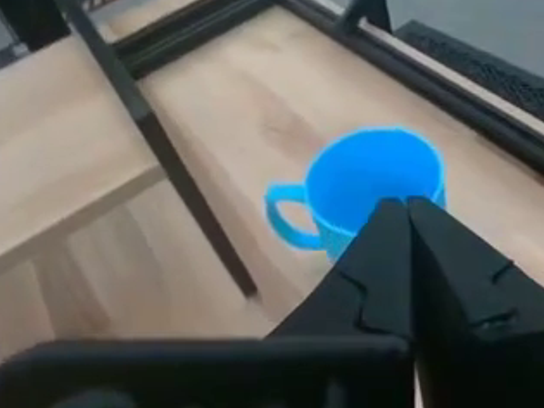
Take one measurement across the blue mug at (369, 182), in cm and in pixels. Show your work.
True size ≈ 12.7 cm
Edge pixels: (273, 230), (436, 149)
Size in the image = √((436 − 273)² + (230 − 149)²) = 182 px
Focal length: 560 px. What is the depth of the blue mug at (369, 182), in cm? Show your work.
Distance from the camera = focal length × true size ÷ size in the image = 560 × 12.7 ÷ 182 = 39.1 cm
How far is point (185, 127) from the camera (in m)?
0.565
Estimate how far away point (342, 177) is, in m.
0.374
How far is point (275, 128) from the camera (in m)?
0.534
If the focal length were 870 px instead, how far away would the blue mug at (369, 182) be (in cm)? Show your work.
Distance from the camera = focal length × true size ÷ size in the image = 870 × 12.7 ÷ 182 = 60.7 cm
